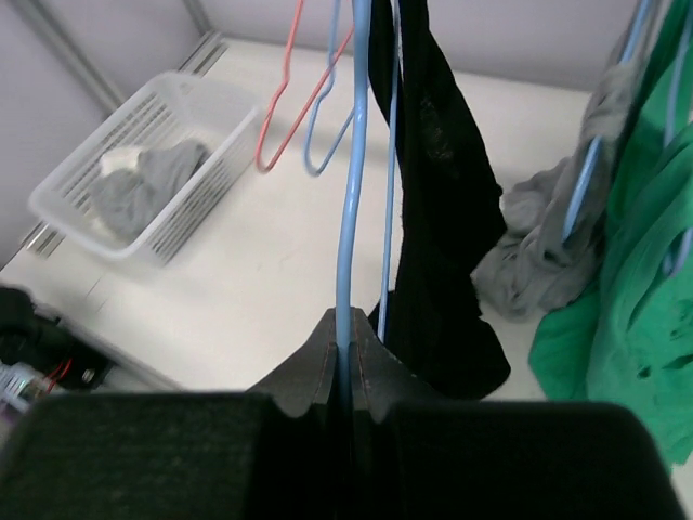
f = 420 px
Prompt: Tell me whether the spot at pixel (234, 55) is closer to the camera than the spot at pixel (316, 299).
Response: No

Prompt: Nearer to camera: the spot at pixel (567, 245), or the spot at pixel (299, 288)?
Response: That's the spot at pixel (567, 245).

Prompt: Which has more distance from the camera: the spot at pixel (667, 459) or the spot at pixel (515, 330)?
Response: That would be the spot at pixel (515, 330).

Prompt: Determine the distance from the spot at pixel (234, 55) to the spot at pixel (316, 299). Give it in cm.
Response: 66.7 centimetres or so.

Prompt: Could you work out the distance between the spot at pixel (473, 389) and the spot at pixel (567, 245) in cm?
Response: roughly 19.0 centimetres

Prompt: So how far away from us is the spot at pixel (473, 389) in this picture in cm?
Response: It's about 47.7 centimetres away.

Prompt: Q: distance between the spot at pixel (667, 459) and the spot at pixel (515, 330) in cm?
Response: About 19.2 centimetres.

